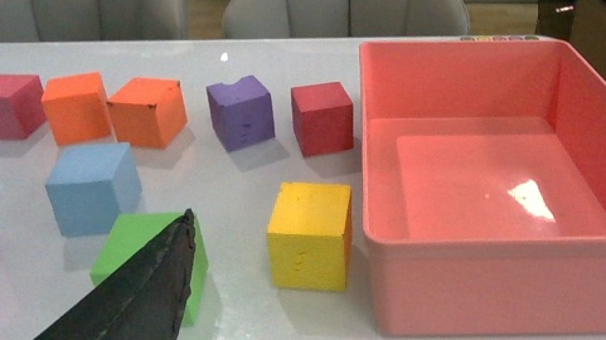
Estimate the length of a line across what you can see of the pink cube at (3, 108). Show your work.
Physical size ≈ 8.0 cm
Edges: (3, 74), (3, 139)
Apparent size = 139 - 74 = 65 px
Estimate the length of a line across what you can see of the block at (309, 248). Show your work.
Physical size ≈ 8.4 cm
Edges: (309, 184), (309, 288)
Apparent size = 288 - 184 = 104 px
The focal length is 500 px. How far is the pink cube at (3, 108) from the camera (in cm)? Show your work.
Depth = focal length * physical size / apparent size = 500 * 8.0 / 65 = 61.5 cm
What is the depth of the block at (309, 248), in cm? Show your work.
Depth = focal length * physical size / apparent size = 500 * 8.4 / 104 = 40.4 cm
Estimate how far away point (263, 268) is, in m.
0.432
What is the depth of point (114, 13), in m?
1.076
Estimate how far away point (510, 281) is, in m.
0.331
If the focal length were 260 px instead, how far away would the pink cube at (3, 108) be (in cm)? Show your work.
Depth = focal length * physical size / apparent size = 260 * 8.0 / 65 = 32.0 cm
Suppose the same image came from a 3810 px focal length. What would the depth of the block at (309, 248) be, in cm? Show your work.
Depth = focal length * physical size / apparent size = 3810 * 8.4 / 104 = 307.7 cm
